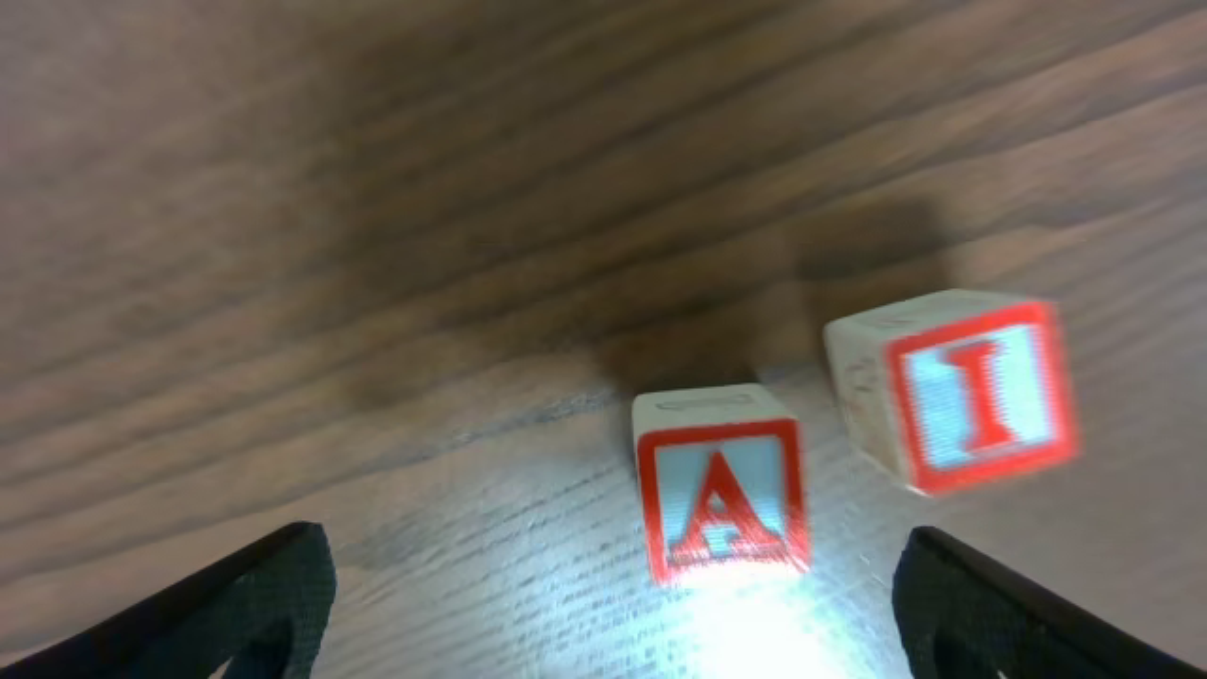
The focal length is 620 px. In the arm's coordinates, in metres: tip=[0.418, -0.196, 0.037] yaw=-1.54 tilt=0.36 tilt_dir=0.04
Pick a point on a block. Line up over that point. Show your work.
Block: at (723, 495)
Where the gripper would land: (604, 468)
Offset right in the image ≈ 0.021 m
Offset up in the image ≈ 0.004 m
Image right, in the arm's axes = (cos(yaw), sin(yaw)) = (cos(-1.54), sin(-1.54)) = (0.031, -1.000)
Image up, in the arm's axes = (-sin(yaw), cos(yaw)) = (1.000, 0.031)
Move = offset right × image right + offset up × image up = 0.021 × (0.031, -1.000) + 0.004 × (1.000, 0.031) = (0.005, -0.021) m
Goal = tip + move = (0.418, -0.196) + (0.005, -0.021) = (0.423, -0.217) m
Length of the move = √(0.005² + (-0.021)²) = 0.022 m
Lined up to begin with (within 0.02 m)? 0.022 ≥ 0.02, so no
